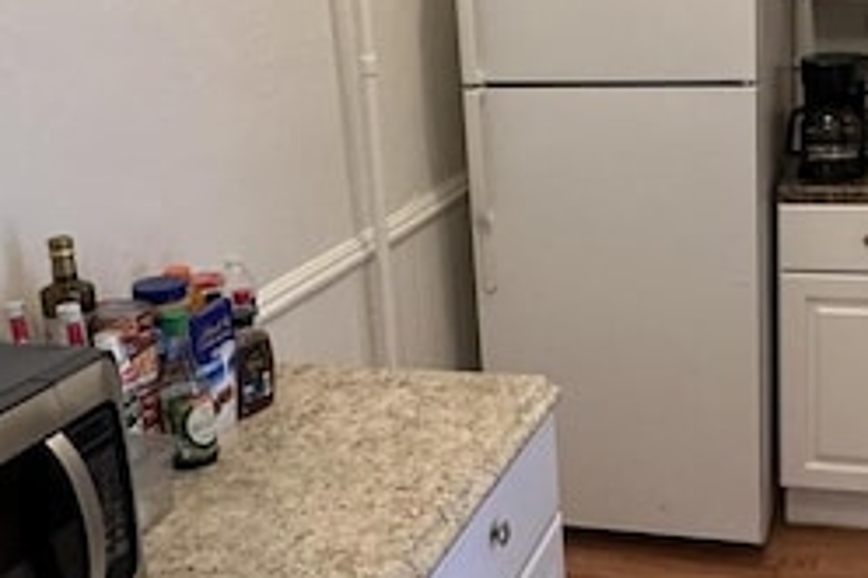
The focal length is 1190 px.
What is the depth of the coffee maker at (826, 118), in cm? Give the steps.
Edge pixels: (831, 51), (830, 183)
Actual span ≈ 31.6 cm
Span in pixels = √((831 − 830)² + (183 − 51)²) = 132 px
Distance = focal length × actual span / span in pixels = 1190 × 31.6 / 132 = 284.9 cm
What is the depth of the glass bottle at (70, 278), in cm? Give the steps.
Edge pixels: (71, 235), (62, 320)
Actual span ≈ 10.5 cm
Span in pixels = √((71 − 62)² + (320 − 235)²) = 85 px
Distance = focal length × actual span / span in pixels = 1190 × 10.5 / 85 = 147.0 cm
